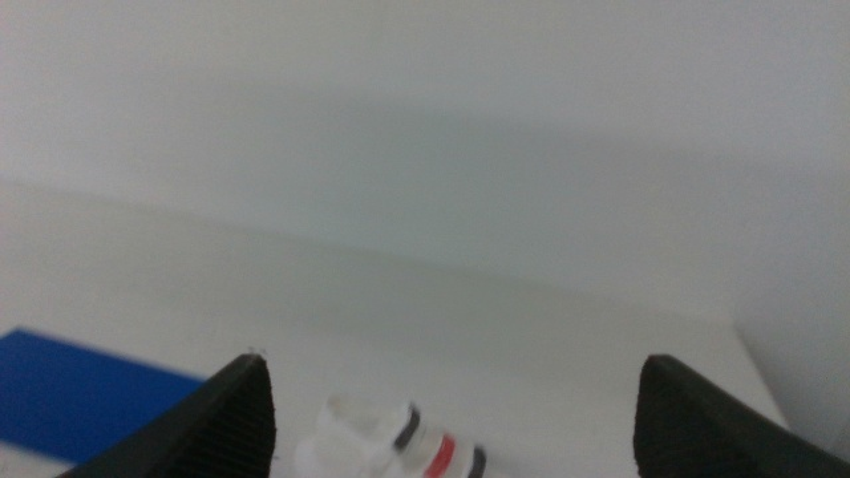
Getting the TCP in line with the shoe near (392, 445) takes 2.7 centimetres left and 16.9 centimetres down.
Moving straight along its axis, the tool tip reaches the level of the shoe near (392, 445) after 19.2 centimetres.
